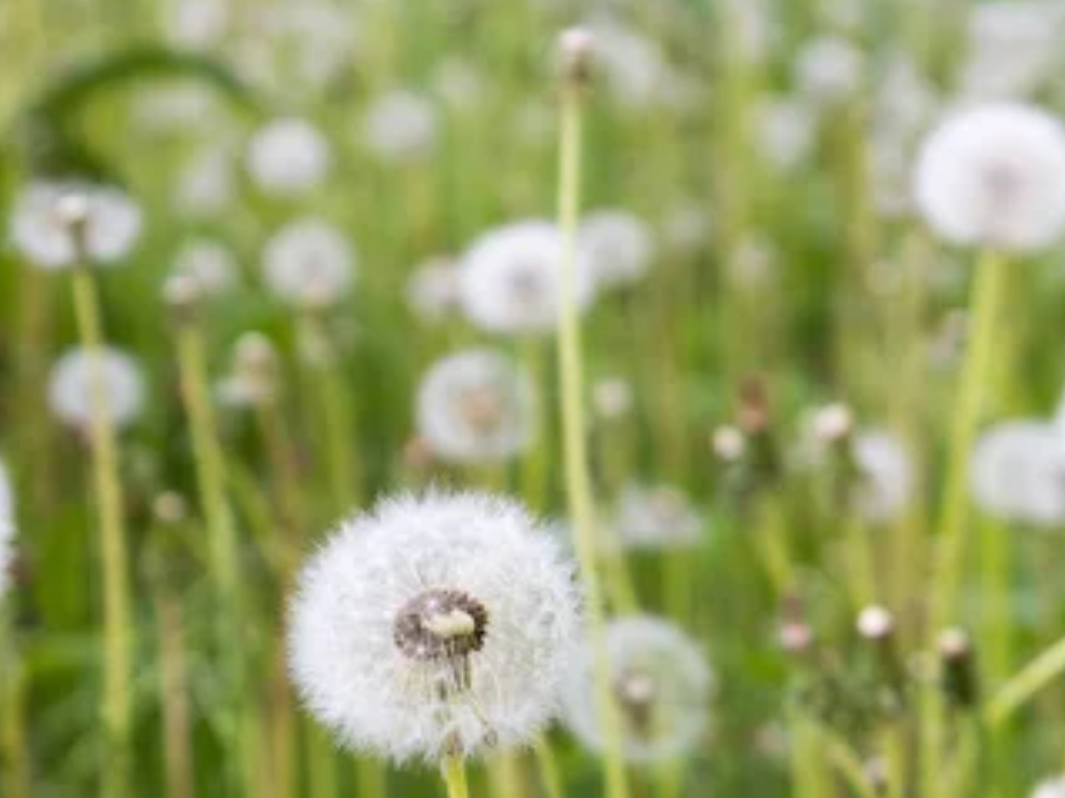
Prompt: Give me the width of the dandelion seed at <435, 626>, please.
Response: About 4.4 centimetres.

